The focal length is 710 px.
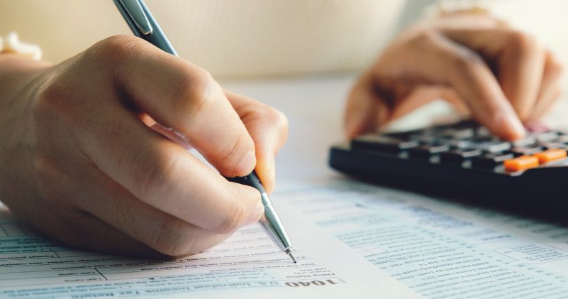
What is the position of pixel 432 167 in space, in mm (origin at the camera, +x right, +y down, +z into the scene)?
(80, 10, 385)

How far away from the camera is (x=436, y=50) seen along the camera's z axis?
504 mm

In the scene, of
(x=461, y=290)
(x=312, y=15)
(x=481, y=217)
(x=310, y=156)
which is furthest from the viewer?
(x=312, y=15)

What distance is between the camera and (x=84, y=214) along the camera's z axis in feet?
0.92

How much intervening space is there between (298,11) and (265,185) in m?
0.45

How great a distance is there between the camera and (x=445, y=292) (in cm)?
25

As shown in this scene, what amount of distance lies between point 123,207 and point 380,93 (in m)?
0.32

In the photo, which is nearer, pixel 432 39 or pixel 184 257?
pixel 184 257

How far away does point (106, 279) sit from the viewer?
10.0 inches

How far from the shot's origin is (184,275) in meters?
0.26

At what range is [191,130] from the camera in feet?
0.82

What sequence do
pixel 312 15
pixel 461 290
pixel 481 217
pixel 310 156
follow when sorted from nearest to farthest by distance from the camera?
1. pixel 461 290
2. pixel 481 217
3. pixel 310 156
4. pixel 312 15

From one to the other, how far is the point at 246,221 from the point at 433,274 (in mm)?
73

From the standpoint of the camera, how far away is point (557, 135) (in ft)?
1.39

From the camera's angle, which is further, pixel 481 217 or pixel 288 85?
pixel 288 85

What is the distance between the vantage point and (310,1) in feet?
2.33

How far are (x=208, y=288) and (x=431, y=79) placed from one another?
0.32 metres

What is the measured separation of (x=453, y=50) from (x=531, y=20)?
7.0 inches

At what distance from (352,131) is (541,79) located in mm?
138

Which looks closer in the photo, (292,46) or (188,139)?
(188,139)

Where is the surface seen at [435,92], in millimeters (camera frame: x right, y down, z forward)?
(116, -43, 543)

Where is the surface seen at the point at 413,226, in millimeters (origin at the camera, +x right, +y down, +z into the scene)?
(60, 36, 333)

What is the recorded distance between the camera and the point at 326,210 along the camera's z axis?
1.18 feet
